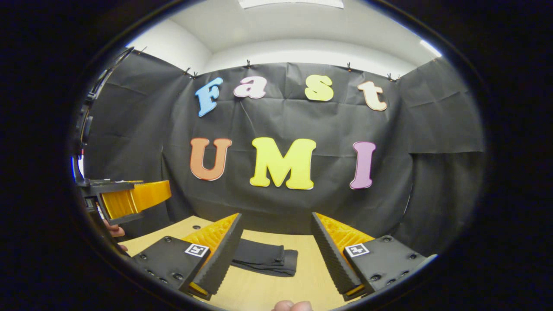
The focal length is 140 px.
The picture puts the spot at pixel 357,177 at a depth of 688 millimetres.
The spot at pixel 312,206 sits 725 millimetres from the camera.
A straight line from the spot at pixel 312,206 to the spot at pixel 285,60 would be 1222 millimetres long.
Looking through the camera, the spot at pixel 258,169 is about 776 millimetres away.
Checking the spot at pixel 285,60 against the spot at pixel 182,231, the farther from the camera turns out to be the spot at pixel 285,60.
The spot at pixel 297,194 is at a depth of 742 millimetres.
